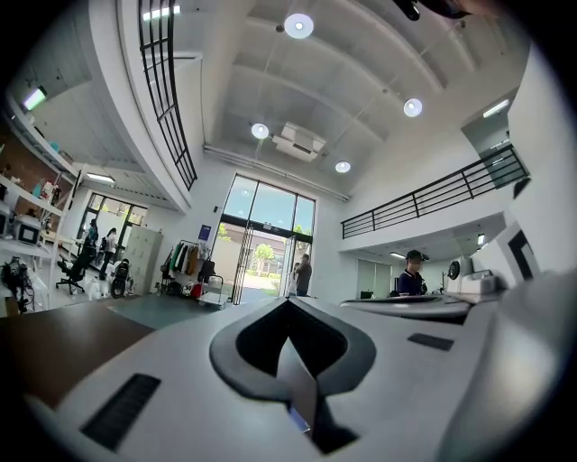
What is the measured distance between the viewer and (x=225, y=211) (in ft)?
13.913

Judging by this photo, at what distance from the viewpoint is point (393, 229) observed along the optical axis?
335.9 cm

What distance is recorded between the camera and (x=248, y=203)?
4.637 meters

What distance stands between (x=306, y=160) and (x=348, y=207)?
105.67 inches

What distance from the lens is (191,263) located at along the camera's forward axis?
9.713ft

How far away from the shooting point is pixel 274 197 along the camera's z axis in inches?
201.45

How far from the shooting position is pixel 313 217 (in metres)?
5.412

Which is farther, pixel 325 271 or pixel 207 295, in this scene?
pixel 325 271

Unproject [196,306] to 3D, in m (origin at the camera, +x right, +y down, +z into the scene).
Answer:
(-2.115, 1.740, 2.585)

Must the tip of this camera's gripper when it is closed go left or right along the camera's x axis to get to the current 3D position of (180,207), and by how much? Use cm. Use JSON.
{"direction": "left", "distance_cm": 280.9}

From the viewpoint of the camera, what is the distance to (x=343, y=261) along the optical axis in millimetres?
5162

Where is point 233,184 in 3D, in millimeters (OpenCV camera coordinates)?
(-1924, -1679, 4514)

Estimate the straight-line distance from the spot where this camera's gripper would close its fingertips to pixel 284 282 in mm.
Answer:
4417

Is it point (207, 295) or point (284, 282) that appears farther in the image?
point (284, 282)

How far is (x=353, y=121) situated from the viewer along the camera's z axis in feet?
11.074

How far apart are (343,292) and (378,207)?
3.408 metres

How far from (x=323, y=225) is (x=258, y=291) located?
3.411 meters

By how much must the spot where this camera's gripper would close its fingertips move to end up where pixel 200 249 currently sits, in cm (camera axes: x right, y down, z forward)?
(-227.4, 41.5, 309.4)

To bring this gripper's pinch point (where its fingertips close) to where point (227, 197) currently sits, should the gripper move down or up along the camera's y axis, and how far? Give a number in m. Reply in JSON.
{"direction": "up", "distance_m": 1.211}

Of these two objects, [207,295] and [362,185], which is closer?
[207,295]

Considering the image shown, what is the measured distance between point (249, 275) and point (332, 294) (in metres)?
3.039

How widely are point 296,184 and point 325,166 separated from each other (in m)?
1.516

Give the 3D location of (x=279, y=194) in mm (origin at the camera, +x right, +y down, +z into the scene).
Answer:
(-319, -1462, 5223)

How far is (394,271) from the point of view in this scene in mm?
6151

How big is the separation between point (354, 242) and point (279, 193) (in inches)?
133.55
